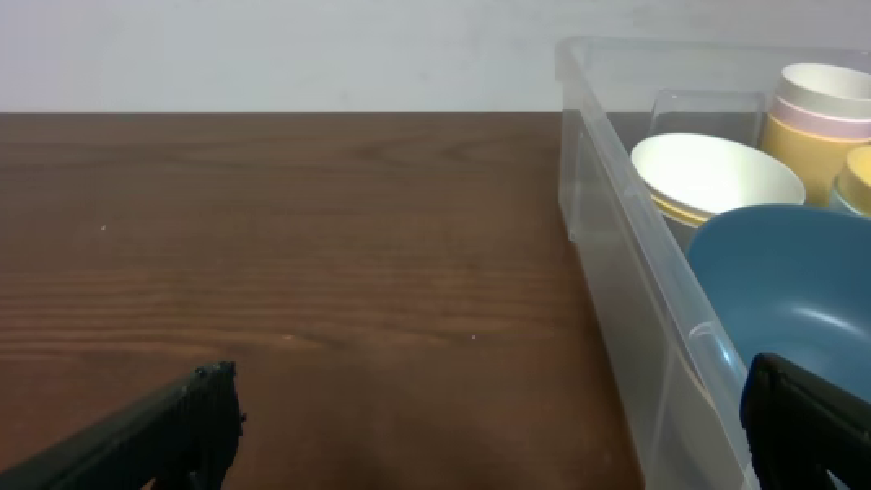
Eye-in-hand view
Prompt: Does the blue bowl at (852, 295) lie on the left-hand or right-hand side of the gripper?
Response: right

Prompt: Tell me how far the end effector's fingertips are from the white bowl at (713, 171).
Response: 35.7cm

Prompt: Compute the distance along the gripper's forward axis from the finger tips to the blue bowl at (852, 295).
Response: 16.0cm

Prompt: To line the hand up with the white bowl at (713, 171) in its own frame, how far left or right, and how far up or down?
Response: 17.7cm right, then 8.6cm down

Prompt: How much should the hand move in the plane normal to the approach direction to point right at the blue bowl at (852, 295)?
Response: 20.1cm right, then 9.9cm down

